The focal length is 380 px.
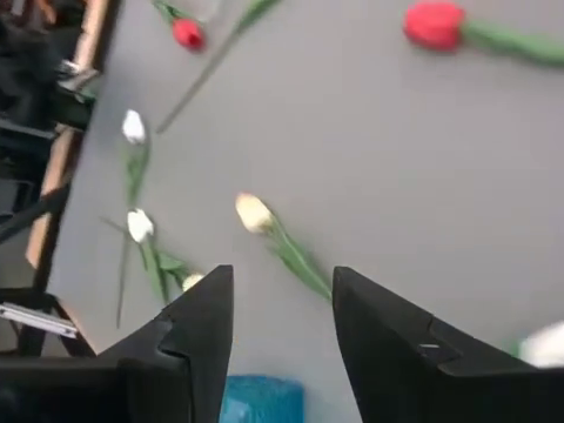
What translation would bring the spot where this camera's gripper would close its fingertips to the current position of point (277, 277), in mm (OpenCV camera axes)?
(-6, 49, 285)

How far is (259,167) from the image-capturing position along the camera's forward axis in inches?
16.74

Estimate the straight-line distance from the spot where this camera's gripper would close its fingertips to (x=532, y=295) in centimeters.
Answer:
22.8

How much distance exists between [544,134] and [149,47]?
52.4 cm

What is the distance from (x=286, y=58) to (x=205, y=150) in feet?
0.497

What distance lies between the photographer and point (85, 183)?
0.644m

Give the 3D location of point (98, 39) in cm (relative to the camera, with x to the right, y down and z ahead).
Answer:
(-33.3, -31.2, 66.1)

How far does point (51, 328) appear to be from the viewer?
2.103 ft

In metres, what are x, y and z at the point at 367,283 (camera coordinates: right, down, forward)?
(0.020, 0.017, 0.093)

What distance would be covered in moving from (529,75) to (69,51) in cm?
52.6

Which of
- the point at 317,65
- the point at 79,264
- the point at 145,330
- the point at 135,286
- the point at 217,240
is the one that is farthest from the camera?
the point at 79,264

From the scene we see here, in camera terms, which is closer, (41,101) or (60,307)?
(41,101)

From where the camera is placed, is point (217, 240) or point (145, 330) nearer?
point (145, 330)

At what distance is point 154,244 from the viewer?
0.515 metres

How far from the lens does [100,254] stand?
0.605 m

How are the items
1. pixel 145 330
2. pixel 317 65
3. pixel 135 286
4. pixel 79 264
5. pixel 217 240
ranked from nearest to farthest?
pixel 145 330 → pixel 317 65 → pixel 217 240 → pixel 135 286 → pixel 79 264

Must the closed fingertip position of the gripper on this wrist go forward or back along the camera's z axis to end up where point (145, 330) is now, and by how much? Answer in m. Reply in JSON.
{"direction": "back", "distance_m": 0.045}

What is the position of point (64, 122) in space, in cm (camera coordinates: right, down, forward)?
(-37.5, -15.3, 62.2)

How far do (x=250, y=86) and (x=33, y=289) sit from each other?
1.881 feet

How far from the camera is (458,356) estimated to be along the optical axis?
62 mm

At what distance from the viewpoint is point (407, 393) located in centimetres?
6.8

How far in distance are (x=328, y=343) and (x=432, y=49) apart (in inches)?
10.53

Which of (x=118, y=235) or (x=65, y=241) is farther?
(x=65, y=241)

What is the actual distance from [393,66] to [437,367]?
328 millimetres

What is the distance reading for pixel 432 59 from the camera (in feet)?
1.055

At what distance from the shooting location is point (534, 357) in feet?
0.789

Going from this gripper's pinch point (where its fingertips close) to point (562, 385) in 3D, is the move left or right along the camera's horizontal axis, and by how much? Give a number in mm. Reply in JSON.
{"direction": "right", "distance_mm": 26}
